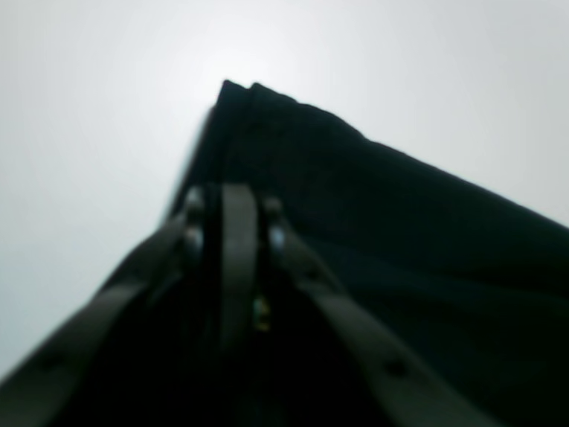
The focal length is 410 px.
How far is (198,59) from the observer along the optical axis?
0.16 meters

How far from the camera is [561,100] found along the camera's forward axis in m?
0.21

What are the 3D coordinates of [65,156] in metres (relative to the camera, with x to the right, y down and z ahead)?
(-0.081, -0.021, 0.141)

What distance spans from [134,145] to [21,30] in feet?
0.20

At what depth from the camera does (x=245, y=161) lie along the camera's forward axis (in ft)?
0.52

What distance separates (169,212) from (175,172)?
1.6 centimetres

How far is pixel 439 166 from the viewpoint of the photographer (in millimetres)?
186

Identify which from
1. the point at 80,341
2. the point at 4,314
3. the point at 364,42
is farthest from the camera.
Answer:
the point at 364,42

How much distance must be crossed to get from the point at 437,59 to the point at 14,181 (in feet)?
0.60

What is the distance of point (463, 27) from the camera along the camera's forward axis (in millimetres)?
202

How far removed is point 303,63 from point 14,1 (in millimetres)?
115

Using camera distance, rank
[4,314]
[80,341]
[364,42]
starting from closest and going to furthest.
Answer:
[80,341] < [4,314] < [364,42]

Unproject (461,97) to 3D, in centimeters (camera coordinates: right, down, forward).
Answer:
(7.7, -5.1, 19.7)

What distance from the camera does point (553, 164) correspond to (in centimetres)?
20.7

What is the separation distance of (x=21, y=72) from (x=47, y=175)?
0.132 ft

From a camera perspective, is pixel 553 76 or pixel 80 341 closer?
pixel 80 341

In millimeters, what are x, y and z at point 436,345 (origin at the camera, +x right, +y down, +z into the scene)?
(62, 55, 176)

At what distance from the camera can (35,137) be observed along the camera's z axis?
0.454ft

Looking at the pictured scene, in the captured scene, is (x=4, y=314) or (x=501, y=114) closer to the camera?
(x=4, y=314)

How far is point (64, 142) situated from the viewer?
141mm

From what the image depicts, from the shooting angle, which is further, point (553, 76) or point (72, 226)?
point (553, 76)

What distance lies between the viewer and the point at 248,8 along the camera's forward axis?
0.17m

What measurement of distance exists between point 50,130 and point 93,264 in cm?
5.2
